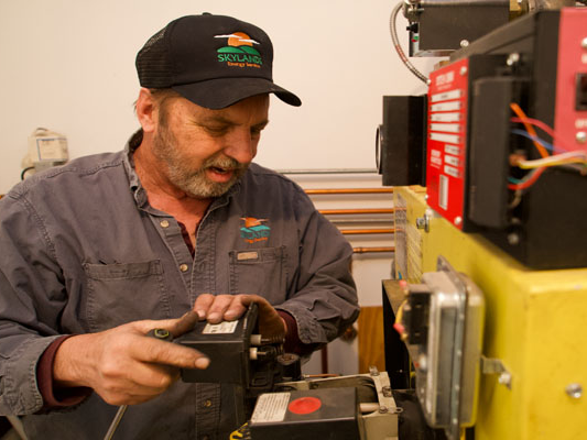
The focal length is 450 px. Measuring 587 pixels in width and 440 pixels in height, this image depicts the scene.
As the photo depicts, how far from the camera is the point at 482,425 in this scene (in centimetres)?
54

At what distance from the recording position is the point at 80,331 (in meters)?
1.03

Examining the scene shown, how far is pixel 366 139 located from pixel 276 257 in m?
1.04

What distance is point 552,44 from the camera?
16.3 inches

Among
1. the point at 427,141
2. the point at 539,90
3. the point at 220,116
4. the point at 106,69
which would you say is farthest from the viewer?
the point at 106,69

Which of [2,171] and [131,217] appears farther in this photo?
[2,171]

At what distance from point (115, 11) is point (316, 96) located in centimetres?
94

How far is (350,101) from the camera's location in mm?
2013

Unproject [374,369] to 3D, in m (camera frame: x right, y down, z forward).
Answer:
(0.14, 0.27, 0.81)

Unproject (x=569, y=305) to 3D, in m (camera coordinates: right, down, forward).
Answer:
(0.26, 0.08, 0.42)

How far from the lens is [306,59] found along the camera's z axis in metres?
1.98

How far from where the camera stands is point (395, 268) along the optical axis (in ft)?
4.26

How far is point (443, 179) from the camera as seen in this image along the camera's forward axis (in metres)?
0.60

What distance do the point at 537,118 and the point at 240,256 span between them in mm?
827

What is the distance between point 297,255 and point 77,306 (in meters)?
0.56

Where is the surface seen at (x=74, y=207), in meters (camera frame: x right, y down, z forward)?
(-0.51, -0.03, 1.05)

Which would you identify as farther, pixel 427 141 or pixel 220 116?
pixel 220 116

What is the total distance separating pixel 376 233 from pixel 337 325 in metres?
1.00

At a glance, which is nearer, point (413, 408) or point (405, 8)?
point (413, 408)

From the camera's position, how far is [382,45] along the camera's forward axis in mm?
1978

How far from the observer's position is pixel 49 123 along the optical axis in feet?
6.67

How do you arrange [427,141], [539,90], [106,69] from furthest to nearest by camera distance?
[106,69] > [427,141] > [539,90]

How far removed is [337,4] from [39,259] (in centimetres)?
158
